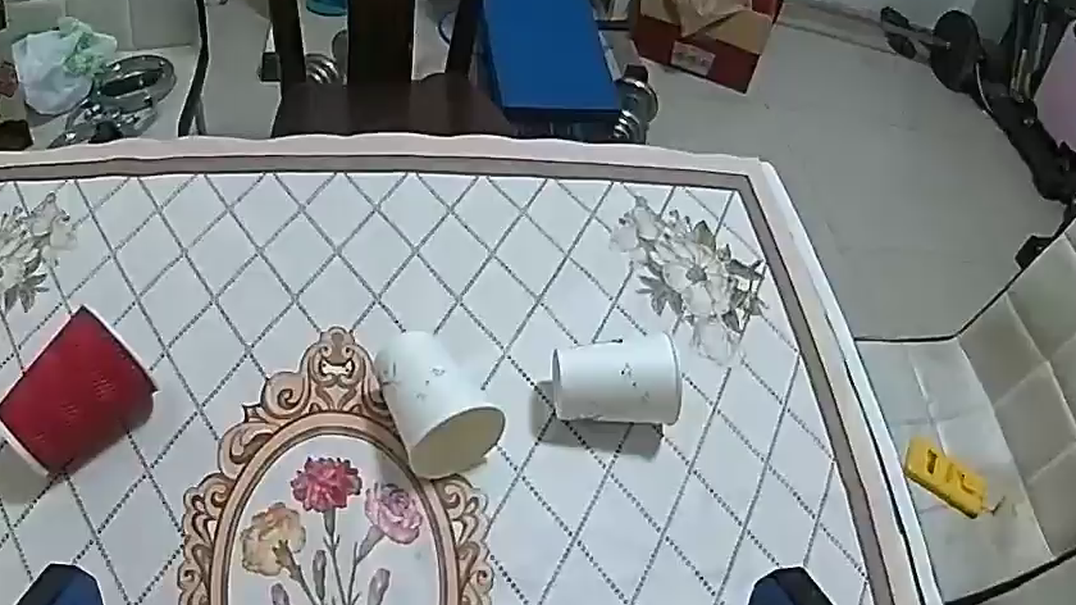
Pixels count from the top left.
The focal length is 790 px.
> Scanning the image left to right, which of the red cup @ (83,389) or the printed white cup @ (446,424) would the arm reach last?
The printed white cup.
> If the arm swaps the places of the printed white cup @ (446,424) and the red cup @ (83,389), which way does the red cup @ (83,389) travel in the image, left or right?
Right.
